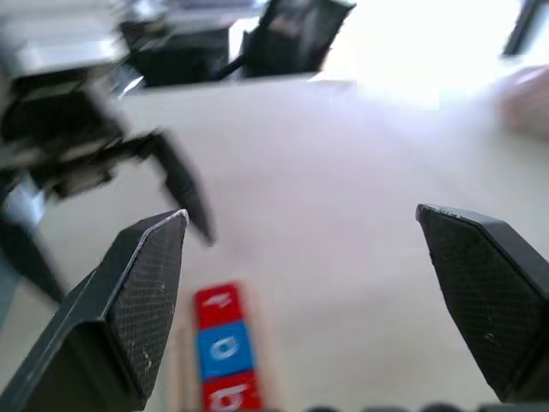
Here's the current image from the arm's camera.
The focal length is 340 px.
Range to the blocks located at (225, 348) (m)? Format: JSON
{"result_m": 0.205}

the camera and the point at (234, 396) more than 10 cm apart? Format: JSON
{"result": true}

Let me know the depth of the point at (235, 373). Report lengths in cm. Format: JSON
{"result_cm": 19.4}

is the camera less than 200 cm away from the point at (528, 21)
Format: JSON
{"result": true}

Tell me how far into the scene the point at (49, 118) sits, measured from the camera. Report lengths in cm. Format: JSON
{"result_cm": 14.0}

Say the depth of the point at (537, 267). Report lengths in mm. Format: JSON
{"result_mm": 63}

